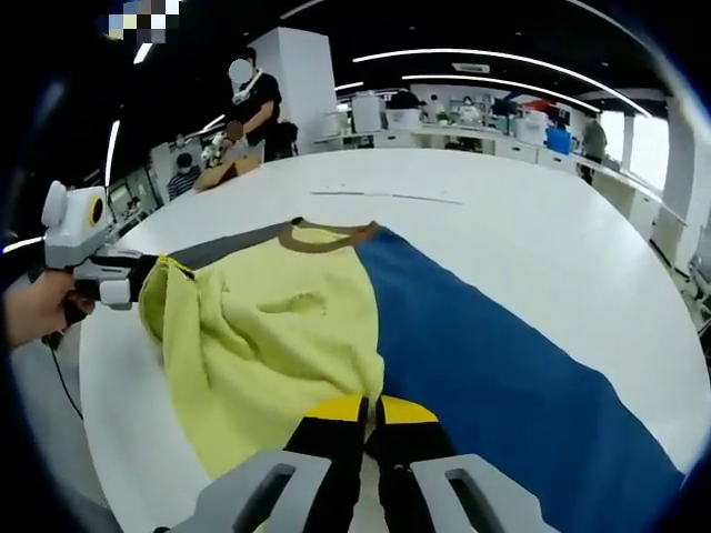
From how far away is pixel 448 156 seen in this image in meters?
0.64

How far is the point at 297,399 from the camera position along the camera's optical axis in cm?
11.3

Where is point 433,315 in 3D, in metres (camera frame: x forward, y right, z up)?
(0.163, 0.049, -0.022)

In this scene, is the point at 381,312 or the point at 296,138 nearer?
the point at 381,312

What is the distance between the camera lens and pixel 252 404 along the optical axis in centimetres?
10.8

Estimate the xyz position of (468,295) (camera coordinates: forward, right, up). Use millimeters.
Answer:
(175, 82, -8)

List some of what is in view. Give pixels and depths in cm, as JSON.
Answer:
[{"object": "blue panel", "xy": [500, 355], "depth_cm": 13.0}, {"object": "grey strip", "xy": [228, 250], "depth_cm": 30.3}, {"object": "yellow cloth", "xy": [278, 344], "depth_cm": 13.3}, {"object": "collar", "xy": [324, 235], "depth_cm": 27.7}]

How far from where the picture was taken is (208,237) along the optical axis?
0.37 meters

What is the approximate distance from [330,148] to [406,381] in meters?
3.16

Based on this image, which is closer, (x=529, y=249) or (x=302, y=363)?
(x=302, y=363)

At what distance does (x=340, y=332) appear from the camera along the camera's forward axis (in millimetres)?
143

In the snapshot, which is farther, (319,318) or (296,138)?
(296,138)

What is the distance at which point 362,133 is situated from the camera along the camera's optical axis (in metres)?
2.11

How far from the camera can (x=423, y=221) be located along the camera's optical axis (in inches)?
11.44

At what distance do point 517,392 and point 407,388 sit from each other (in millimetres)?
68

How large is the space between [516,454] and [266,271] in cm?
26.2

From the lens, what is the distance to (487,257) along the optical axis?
0.22m

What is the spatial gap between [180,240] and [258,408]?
0.50 m
